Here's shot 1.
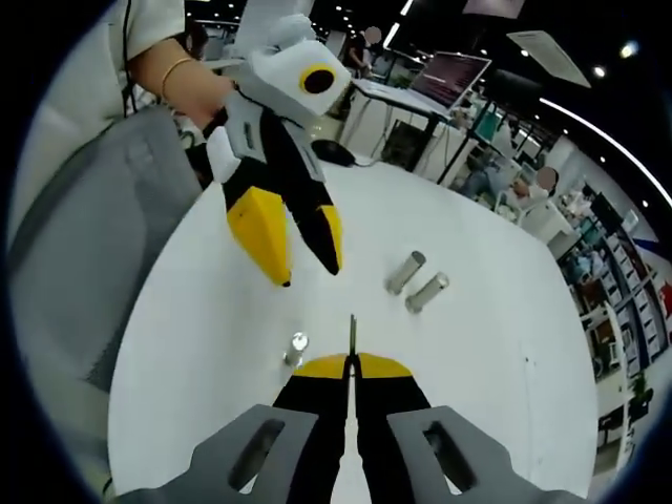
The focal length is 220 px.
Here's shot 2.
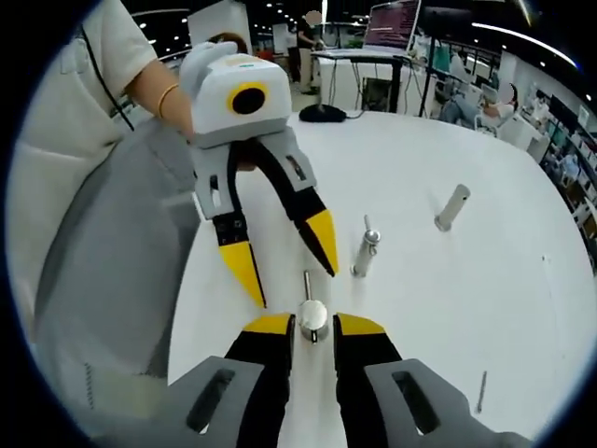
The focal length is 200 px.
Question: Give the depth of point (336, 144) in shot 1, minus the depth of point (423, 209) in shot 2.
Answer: 20.4 centimetres

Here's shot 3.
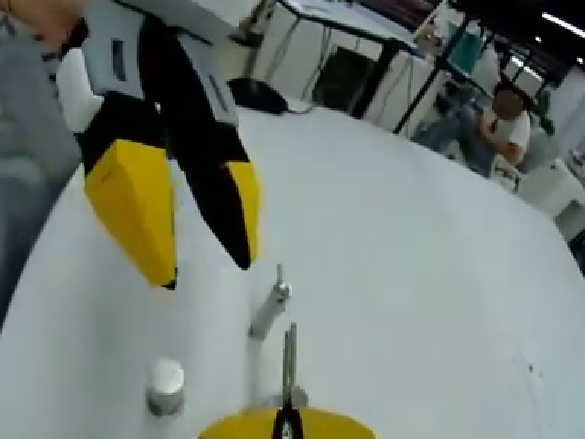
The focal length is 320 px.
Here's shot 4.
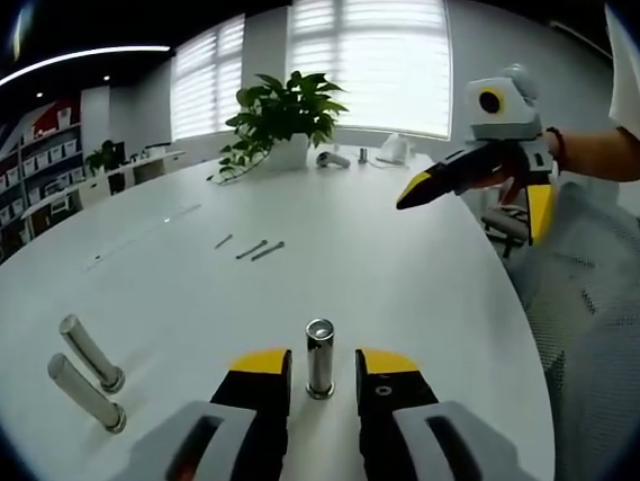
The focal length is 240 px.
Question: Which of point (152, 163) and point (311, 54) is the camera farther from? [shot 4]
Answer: Point (152, 163)

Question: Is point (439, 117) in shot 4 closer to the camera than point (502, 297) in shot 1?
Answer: No

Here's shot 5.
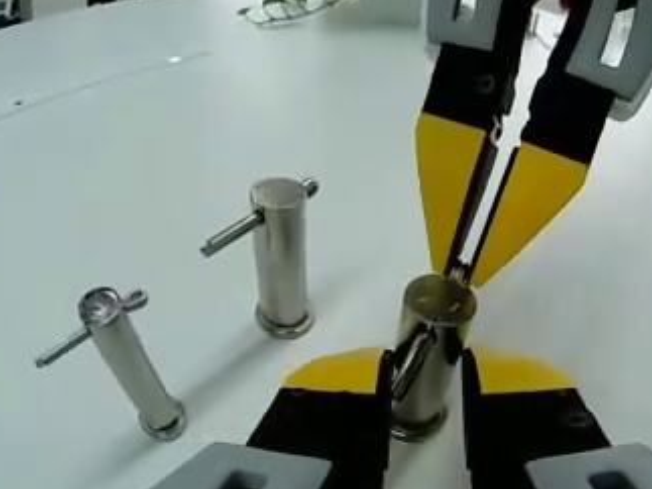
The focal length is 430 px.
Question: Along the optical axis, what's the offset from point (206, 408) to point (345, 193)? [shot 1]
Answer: About 25.6 centimetres

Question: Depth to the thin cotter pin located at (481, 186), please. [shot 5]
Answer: About 11.9 centimetres

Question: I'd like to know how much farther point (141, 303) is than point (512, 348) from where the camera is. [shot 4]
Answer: About 5.1 centimetres

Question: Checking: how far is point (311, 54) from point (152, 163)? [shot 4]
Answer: About 244.3 centimetres

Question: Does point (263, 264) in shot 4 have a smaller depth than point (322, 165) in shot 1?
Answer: Yes

